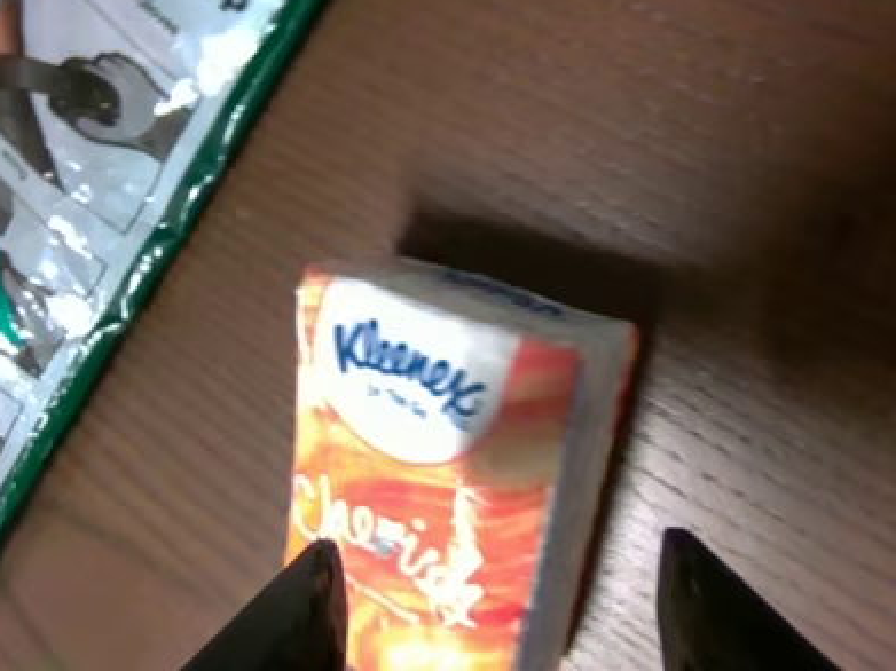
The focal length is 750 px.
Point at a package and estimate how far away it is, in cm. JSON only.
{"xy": [464, 376], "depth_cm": 10.8}
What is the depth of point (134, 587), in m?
0.200
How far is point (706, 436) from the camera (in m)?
0.126
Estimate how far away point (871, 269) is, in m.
0.111
